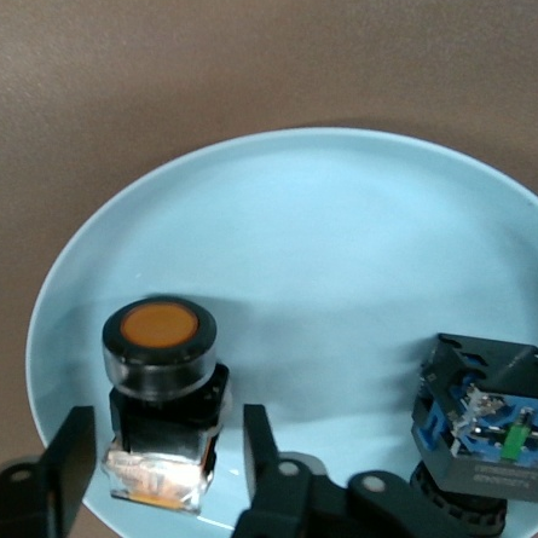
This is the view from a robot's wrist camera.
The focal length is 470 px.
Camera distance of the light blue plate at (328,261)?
Approximately 14.5 centimetres.
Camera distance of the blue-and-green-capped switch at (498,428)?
Approximately 13.1 centimetres.
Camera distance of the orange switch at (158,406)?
Approximately 14.4 centimetres.
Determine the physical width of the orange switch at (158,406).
Approximately 3.7 centimetres.
